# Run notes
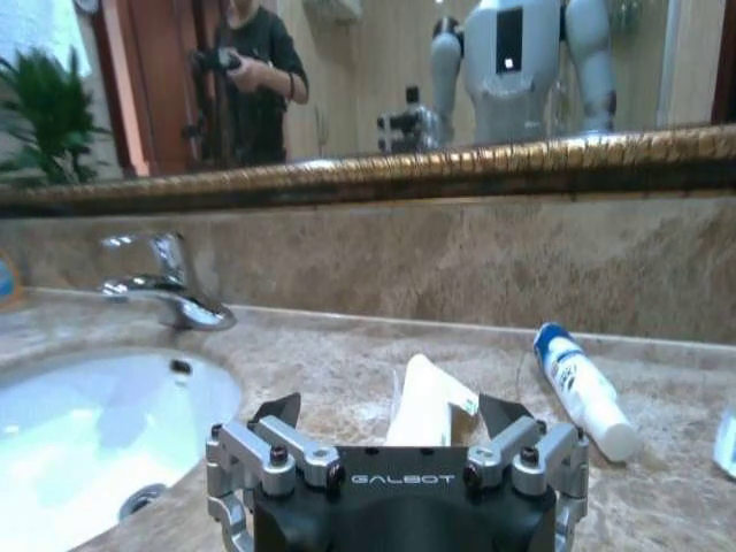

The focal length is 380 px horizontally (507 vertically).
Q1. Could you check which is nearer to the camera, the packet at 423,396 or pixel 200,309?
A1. packet at 423,396

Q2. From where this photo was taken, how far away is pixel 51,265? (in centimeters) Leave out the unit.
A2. 90.9

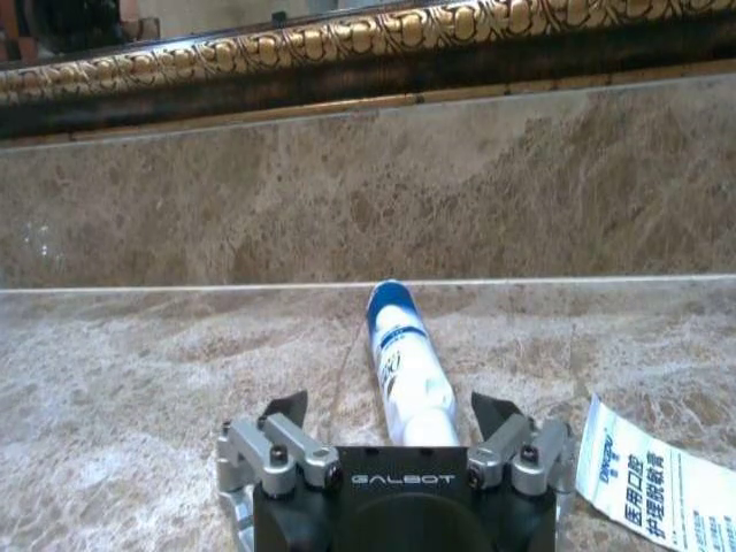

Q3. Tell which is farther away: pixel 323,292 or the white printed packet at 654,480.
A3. pixel 323,292

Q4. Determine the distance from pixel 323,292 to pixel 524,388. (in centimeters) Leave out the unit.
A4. 19.4

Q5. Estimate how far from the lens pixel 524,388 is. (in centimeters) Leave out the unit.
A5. 23.9

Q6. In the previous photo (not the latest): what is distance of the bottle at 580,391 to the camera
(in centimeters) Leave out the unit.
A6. 30.9

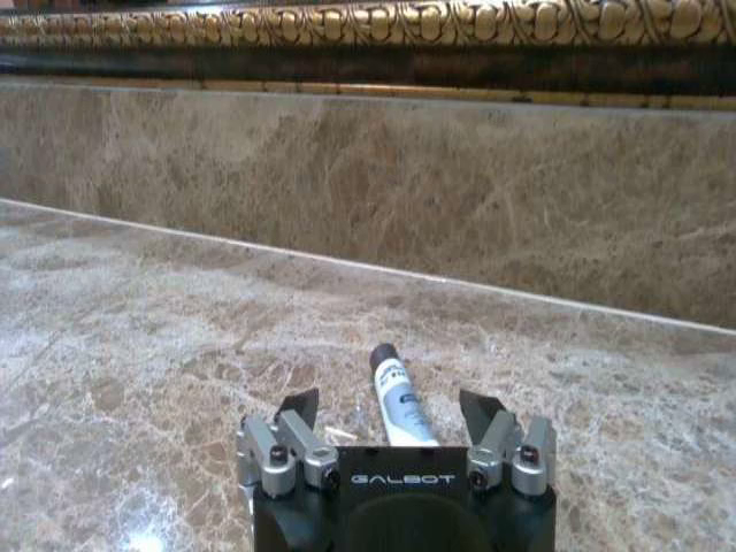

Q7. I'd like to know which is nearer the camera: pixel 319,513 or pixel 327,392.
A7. pixel 319,513

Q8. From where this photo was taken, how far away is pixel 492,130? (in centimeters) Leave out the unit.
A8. 28.8

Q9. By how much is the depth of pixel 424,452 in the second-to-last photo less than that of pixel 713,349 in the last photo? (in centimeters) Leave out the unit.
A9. 13.1

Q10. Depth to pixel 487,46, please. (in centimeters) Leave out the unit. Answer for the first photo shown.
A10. 112.9

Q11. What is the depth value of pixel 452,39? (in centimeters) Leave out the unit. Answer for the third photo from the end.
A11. 121.9

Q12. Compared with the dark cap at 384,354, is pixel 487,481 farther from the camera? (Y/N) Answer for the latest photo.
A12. N

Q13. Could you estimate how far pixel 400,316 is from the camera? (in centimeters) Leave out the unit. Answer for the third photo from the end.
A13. 54.3

